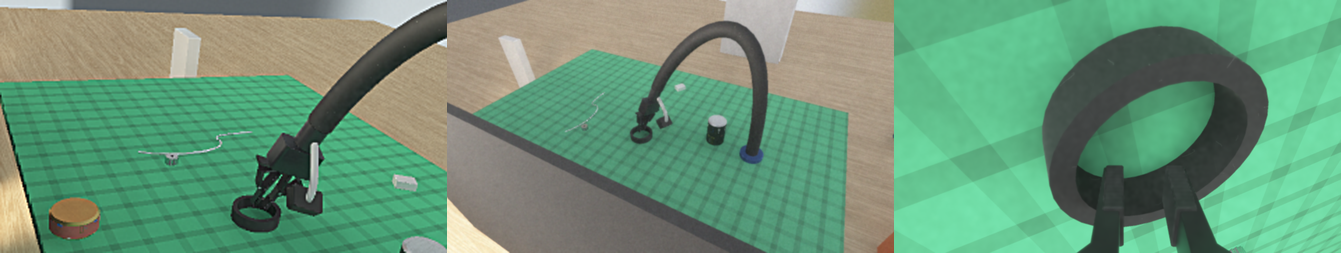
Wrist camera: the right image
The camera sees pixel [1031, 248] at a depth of 0.17 m.
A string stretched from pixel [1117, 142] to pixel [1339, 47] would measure 0.12 m.
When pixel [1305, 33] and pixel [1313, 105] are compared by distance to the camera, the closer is pixel [1305, 33].
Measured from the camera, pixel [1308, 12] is 0.11 m away.
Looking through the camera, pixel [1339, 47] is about 0.14 m away.
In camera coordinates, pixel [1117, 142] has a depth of 0.13 m.
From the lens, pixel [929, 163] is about 0.10 m away.
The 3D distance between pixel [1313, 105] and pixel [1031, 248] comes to 0.20 m.
